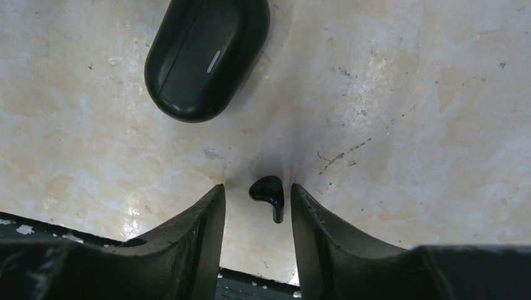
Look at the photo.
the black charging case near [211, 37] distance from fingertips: 8.1 centimeters
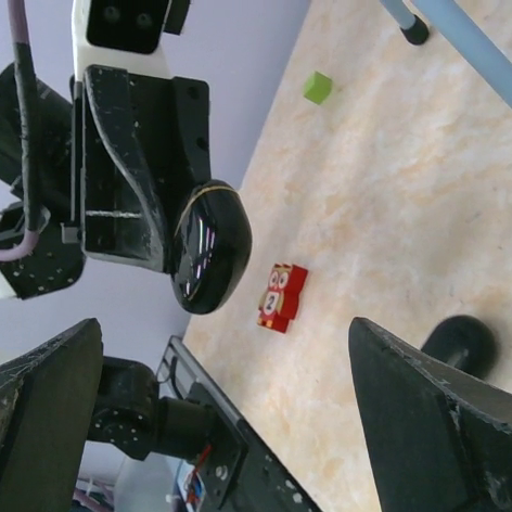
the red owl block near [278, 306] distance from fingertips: 33.1 centimeters
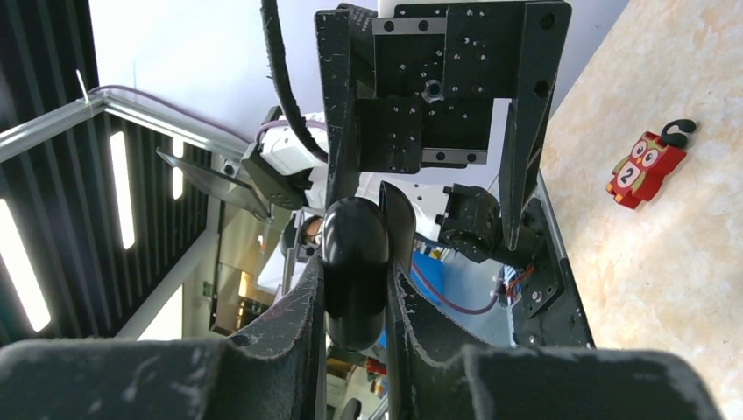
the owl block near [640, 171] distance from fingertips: 35.1 centimeters
